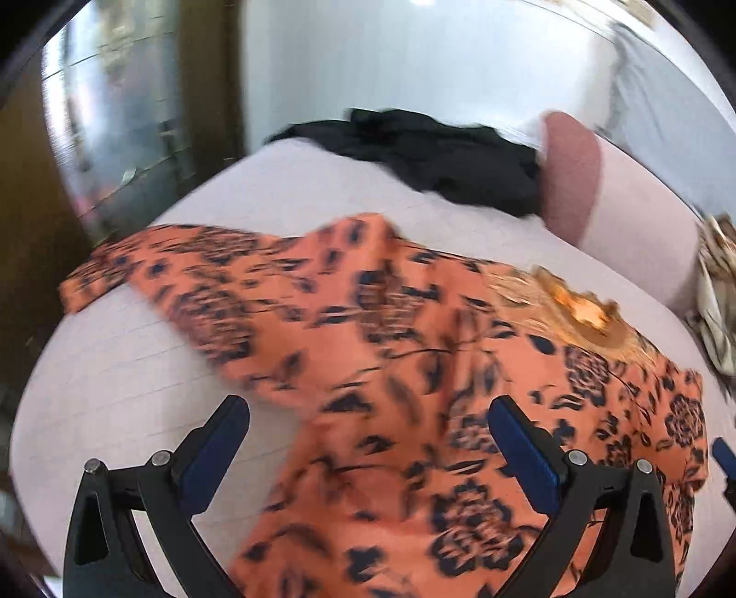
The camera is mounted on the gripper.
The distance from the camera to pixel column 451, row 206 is 38.4cm.
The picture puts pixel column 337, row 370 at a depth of 17.8cm.
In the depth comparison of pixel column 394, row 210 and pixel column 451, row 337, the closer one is pixel column 451, row 337.
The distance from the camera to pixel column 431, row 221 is 35.7cm.
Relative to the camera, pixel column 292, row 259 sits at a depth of 25.0cm.
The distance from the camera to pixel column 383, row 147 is 43.5cm.
